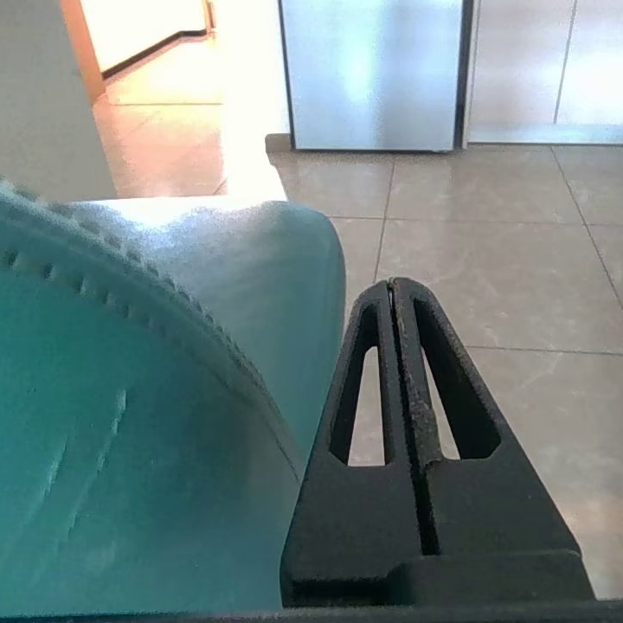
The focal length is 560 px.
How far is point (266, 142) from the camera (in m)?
2.28
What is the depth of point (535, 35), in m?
1.92
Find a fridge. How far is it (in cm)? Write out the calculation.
Pixel: (373, 50)
Edge pixels: (286, 75), (464, 75)
Apparent size = 464 - 286 = 178 px
True size ≈ 65.1 cm
Depth = focal length * true size / apparent size = 560 * 65.1 / 178 = 204.8 cm
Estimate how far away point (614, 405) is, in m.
1.11
